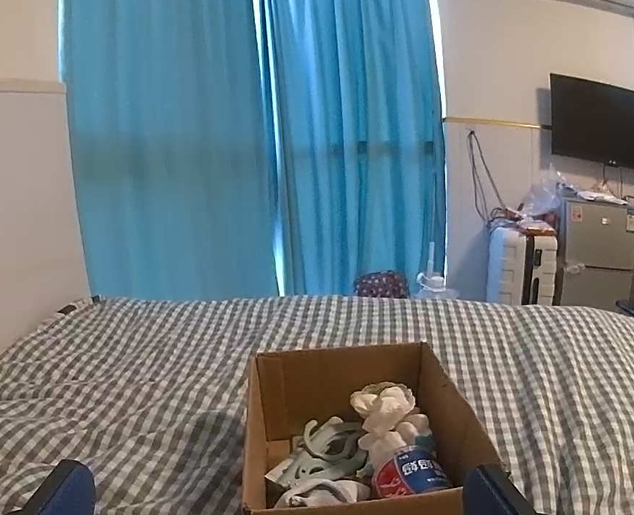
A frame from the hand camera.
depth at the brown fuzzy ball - Brown fuzzy ball not visible
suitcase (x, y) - <521, 266>
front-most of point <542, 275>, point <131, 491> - Point <131, 491>
